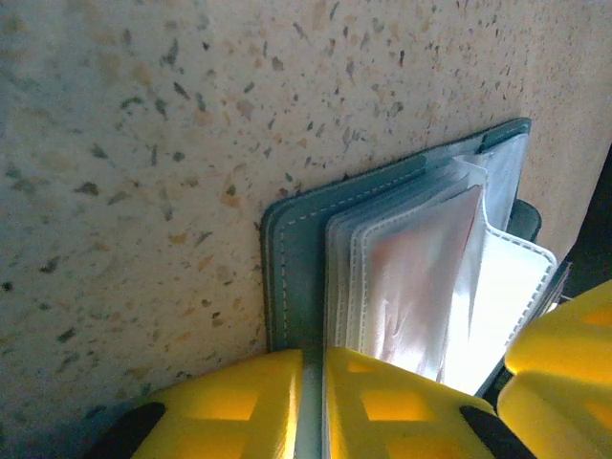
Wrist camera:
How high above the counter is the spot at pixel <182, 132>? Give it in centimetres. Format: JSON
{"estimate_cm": 0.0}
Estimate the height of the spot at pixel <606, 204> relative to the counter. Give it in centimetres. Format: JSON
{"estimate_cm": 1.5}
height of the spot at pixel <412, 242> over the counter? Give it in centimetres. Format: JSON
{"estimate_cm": 1.6}
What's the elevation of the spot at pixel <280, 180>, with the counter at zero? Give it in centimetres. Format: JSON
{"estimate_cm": 0.0}
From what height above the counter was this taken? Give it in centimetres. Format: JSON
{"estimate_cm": 5.3}
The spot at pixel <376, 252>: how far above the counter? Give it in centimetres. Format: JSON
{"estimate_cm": 1.5}
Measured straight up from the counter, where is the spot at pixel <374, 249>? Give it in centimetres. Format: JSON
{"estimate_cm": 1.5}
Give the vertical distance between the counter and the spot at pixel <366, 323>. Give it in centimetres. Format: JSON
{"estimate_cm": 1.6}
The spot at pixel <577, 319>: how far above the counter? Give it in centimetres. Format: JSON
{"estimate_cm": 5.1}
